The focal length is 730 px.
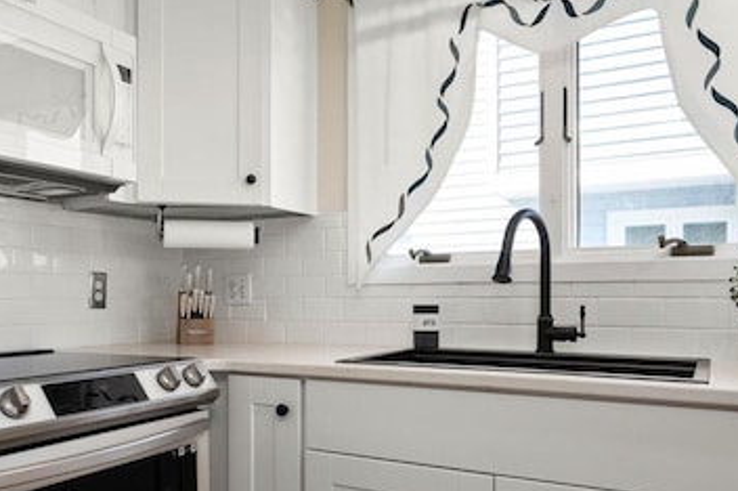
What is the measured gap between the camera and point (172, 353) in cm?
220

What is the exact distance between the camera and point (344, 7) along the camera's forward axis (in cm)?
273

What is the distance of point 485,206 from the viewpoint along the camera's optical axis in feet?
8.15

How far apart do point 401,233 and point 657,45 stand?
36.0 inches

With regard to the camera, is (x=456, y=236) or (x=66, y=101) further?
(x=456, y=236)

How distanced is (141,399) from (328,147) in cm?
135

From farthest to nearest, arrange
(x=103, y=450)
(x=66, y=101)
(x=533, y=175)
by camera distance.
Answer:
(x=533, y=175)
(x=66, y=101)
(x=103, y=450)

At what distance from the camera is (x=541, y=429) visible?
65.1 inches

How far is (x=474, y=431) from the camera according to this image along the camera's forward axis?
67.5 inches

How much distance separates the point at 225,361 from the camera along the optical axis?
198cm

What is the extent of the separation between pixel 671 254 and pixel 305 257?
119cm

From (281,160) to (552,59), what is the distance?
0.90 m

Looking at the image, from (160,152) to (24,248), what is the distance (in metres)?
0.53

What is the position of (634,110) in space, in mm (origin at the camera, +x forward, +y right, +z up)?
(2311, 761, 388)

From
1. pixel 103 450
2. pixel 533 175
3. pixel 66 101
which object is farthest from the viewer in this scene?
pixel 533 175

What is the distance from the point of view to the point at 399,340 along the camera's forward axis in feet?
8.25

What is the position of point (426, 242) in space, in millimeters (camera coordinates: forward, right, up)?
(2565, 188, 6)

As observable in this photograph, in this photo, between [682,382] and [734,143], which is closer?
[682,382]

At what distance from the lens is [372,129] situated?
8.51ft

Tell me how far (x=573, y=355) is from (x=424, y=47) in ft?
3.65

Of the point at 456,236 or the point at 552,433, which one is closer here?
the point at 552,433

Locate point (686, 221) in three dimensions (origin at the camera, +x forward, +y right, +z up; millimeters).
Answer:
(2229, 884, 60)

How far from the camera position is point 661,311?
219 centimetres
